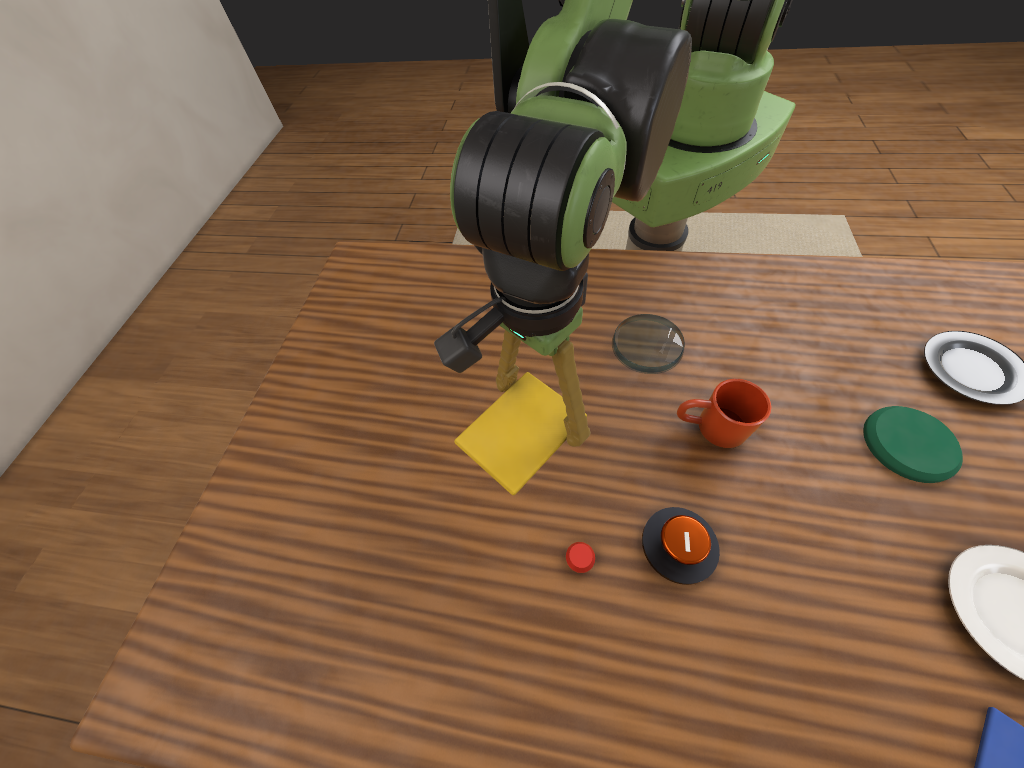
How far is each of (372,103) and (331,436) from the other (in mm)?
3122

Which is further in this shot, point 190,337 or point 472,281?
point 190,337

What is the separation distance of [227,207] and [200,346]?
103.0 centimetres

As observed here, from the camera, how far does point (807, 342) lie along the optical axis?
0.675m

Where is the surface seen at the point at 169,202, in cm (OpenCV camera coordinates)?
(-170.2, -90.2, 211.5)

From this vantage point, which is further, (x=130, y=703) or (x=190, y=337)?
(x=190, y=337)

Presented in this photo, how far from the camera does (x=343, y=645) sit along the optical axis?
498 millimetres

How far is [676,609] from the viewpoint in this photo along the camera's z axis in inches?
19.36

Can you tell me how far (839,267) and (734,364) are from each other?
307 mm

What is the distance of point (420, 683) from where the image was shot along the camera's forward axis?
0.472 m

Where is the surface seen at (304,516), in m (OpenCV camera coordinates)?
(-0.286, 0.182, 0.586)

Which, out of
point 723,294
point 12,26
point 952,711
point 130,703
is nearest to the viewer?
point 952,711

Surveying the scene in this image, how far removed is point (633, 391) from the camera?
0.652 meters

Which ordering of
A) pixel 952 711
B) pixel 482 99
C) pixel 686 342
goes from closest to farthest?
pixel 952 711
pixel 686 342
pixel 482 99

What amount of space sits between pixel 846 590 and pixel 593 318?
1.618 feet

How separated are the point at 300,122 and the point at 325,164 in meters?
0.624

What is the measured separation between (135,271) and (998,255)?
148.42 inches

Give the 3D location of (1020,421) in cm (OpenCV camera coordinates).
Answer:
(69.3, 5.1, 58.0)

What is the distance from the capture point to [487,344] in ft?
2.373

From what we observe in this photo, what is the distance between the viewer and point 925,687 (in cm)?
43.7

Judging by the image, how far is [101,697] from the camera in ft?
1.604

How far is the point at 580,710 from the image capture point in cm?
44.9

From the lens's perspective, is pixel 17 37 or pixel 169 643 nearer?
pixel 169 643
